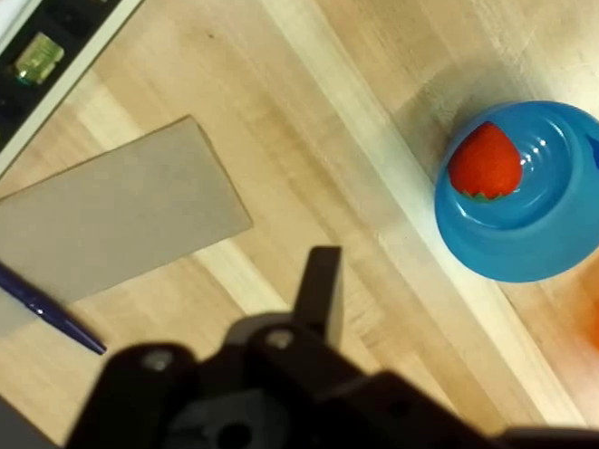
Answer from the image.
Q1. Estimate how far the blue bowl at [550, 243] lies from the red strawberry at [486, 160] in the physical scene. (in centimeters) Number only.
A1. 8.8

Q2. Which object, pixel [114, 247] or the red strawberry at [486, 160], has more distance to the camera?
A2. pixel [114, 247]

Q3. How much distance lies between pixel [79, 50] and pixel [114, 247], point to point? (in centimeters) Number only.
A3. 13.0

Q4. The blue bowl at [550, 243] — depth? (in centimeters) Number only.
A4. 42.8

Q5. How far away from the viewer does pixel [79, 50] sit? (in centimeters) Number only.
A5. 39.9

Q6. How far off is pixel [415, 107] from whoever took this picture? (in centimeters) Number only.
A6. 41.5

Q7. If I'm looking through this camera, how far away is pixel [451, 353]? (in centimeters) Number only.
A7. 48.8

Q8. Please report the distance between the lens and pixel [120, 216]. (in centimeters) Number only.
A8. 45.2

